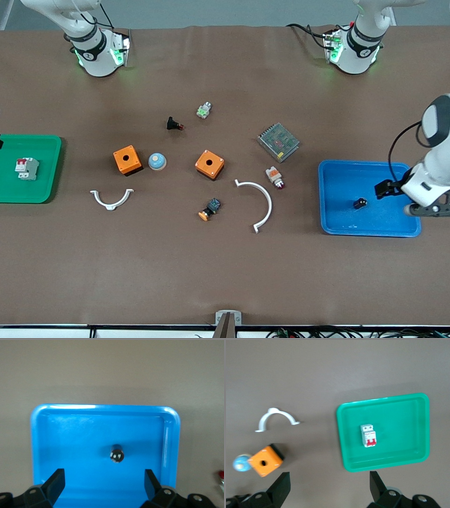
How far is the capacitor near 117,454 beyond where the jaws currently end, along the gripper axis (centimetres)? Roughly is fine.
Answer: Estimated 12 centimetres.
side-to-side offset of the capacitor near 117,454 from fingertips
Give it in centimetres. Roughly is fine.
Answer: About 2 centimetres right, I think.
